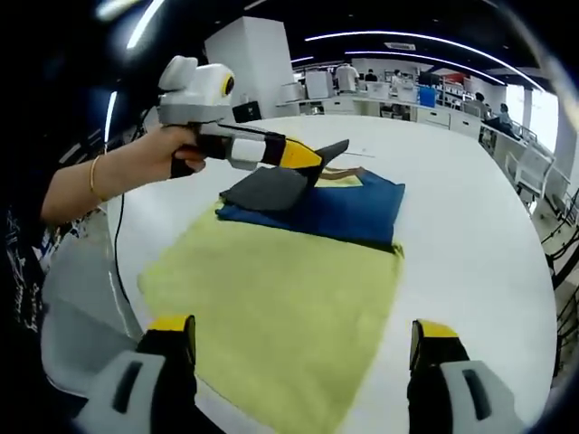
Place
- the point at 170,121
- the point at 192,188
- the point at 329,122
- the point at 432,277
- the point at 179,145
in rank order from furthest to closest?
the point at 329,122
the point at 192,188
the point at 432,277
the point at 179,145
the point at 170,121

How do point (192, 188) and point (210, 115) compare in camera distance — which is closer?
point (210, 115)

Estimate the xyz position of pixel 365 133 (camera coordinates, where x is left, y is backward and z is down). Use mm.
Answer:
(-243, -600, -358)

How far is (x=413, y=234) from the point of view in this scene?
0.23 meters

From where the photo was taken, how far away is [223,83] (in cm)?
13.0

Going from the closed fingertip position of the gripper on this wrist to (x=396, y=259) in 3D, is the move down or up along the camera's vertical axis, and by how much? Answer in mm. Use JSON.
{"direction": "up", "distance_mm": 22}

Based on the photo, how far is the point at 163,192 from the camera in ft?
1.73

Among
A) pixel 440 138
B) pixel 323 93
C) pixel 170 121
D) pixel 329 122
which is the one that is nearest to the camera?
pixel 170 121

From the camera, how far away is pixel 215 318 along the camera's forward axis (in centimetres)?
18.6

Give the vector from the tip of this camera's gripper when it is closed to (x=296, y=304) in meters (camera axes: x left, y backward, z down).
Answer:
(0.014, -0.061, 0.021)

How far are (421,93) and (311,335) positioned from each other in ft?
8.30

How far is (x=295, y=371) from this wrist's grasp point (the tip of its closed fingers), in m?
0.07

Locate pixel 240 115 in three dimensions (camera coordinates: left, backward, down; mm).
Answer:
(886, -2376, -1742)

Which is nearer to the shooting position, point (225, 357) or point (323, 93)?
point (225, 357)

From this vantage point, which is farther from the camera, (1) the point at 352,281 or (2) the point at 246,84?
(2) the point at 246,84

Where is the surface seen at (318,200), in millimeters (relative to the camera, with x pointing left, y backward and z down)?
(-32, -311, -51)

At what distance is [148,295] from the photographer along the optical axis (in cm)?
21.8

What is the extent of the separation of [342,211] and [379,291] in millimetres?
138

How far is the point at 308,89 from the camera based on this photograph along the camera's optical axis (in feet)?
6.56

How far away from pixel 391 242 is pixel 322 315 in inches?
4.72

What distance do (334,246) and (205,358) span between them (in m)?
0.20

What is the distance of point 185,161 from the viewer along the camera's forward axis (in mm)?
170

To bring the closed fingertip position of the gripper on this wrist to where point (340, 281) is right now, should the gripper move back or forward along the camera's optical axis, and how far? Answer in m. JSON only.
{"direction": "forward", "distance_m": 0.073}

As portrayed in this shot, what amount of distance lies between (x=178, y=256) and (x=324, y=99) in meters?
2.43

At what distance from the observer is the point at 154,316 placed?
0.627ft

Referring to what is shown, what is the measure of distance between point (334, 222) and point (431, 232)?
0.474ft

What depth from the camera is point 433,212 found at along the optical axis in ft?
0.83
